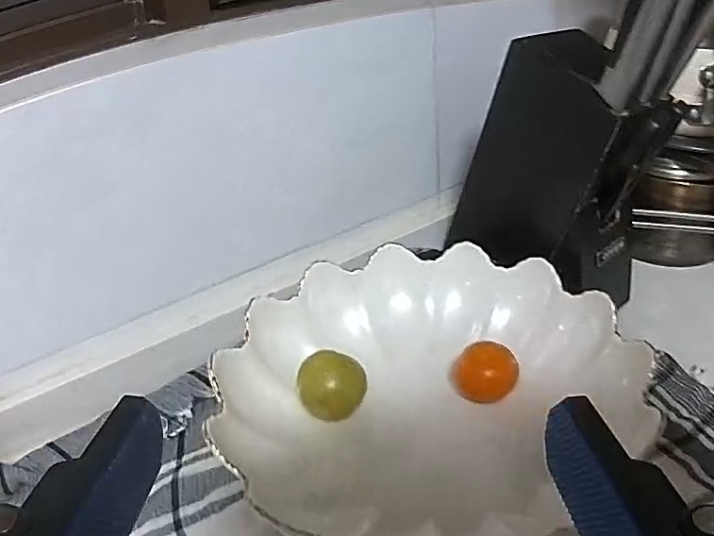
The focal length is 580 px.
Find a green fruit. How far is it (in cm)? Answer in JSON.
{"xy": [331, 380], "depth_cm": 37.6}
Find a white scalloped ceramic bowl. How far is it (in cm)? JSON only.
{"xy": [431, 478], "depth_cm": 34.7}
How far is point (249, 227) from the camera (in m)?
0.46
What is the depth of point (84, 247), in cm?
38.1
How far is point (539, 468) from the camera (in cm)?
33.9
